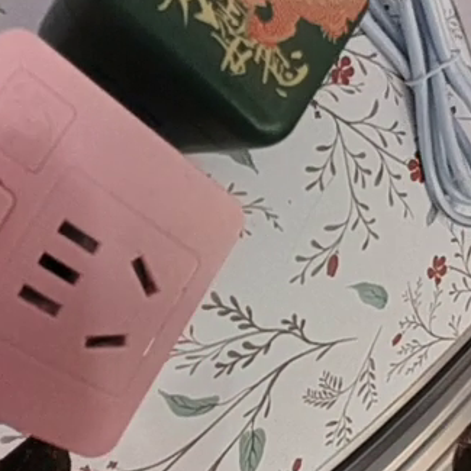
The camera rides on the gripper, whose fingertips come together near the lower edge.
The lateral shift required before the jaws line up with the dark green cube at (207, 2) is 1.1 cm to the left.
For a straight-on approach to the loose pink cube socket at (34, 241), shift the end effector 3.7 cm to the left and 5.1 cm up.
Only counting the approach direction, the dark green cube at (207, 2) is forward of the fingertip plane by 3.5 cm.
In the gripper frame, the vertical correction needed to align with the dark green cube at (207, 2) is 8.5 cm up.
